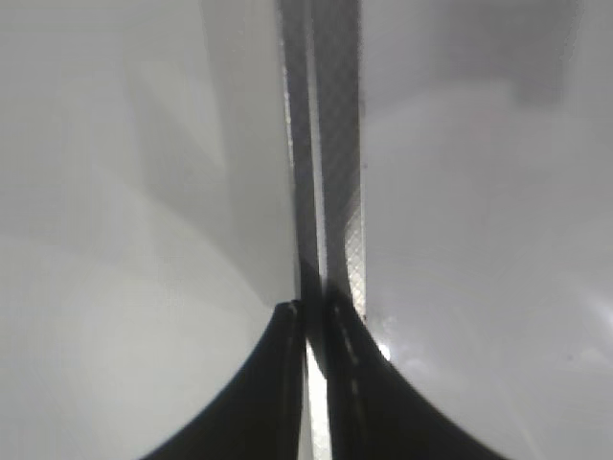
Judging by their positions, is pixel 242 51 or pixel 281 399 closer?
pixel 281 399

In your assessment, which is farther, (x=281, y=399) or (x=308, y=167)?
(x=308, y=167)

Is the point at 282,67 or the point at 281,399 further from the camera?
the point at 282,67

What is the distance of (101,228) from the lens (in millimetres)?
114

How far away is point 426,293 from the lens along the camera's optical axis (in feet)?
0.399

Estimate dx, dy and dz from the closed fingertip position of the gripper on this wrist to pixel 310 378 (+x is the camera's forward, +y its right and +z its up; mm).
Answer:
(11, -2, -10)

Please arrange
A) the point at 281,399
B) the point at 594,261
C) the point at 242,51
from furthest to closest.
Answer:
1. the point at 594,261
2. the point at 242,51
3. the point at 281,399

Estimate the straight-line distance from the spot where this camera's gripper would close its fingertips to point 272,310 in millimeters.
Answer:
16

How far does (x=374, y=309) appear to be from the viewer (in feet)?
0.402

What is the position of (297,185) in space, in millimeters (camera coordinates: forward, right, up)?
(109, -2, 7)

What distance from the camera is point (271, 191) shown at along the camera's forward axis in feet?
0.364

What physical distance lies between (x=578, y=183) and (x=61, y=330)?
0.437 ft

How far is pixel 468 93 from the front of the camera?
0.103 metres

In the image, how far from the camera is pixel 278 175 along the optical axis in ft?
0.359

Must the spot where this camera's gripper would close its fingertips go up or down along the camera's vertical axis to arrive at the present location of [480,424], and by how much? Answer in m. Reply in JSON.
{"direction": "down", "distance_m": 0.027}

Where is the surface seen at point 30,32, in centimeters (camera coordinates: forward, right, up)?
(9.6, -5.6, 3.7)

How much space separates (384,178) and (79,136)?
0.069 meters

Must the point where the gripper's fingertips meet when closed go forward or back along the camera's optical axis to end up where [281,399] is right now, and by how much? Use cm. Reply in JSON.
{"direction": "back", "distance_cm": 4.3}

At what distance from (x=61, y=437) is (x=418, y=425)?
0.384 feet

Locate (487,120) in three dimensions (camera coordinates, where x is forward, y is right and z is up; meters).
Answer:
(0.104, 0.040, 0.021)

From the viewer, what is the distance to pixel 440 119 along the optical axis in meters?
0.105

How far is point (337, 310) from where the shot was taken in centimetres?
11.0

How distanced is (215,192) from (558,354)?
103 millimetres

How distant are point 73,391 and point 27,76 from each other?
0.085m

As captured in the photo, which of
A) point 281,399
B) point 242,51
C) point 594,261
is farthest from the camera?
point 594,261

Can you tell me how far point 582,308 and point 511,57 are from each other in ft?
0.229

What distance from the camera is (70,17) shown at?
0.096 metres
